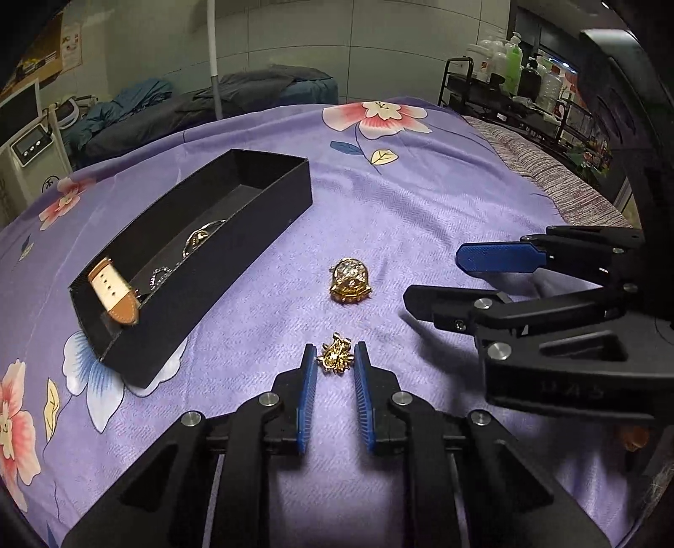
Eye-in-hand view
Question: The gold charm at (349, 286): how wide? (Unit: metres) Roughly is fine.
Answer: I'd put it at 0.02 metres.

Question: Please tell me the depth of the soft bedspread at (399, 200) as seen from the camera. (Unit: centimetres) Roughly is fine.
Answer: Depth: 19 centimetres.

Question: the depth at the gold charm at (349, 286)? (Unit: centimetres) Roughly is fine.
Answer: Looks like 15 centimetres.

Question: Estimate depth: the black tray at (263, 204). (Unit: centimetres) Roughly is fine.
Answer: Depth: 16 centimetres.

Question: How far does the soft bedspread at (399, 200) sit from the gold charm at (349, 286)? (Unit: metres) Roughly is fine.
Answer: About 0.09 metres, straight-line.

